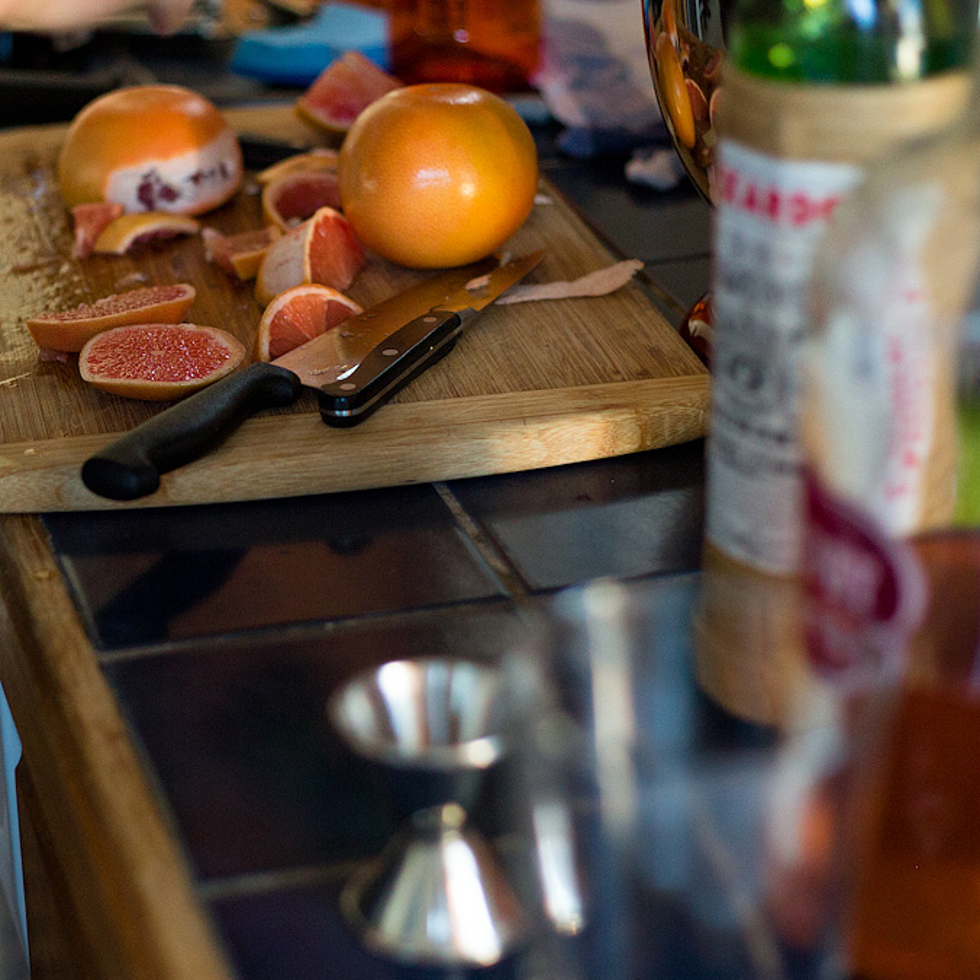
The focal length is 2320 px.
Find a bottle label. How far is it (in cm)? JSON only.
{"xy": [776, 270], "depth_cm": 69.7}
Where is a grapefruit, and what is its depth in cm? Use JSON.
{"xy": [437, 174], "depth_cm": 103.9}
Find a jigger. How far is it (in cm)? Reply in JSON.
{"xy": [439, 798], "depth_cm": 70.0}
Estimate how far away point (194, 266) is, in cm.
109.3
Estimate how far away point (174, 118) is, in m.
1.131
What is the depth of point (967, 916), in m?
0.665
